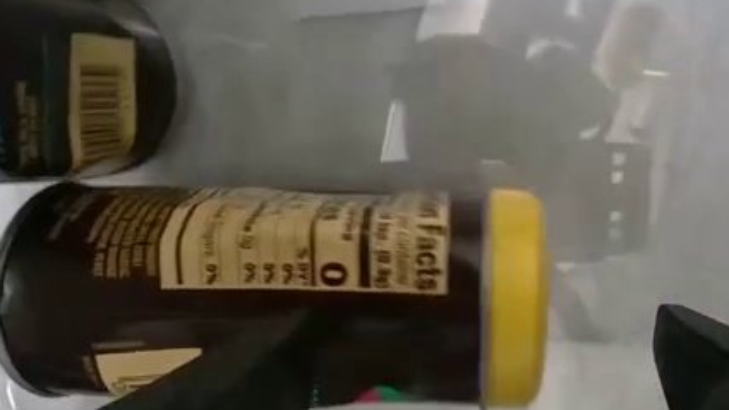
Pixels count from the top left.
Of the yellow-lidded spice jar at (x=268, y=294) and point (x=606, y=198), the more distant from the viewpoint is point (x=606, y=198).
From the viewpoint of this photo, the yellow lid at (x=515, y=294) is 10.4 cm away.
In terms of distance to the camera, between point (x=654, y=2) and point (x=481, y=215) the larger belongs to point (x=654, y=2).
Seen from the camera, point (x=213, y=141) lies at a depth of 17.0 cm.
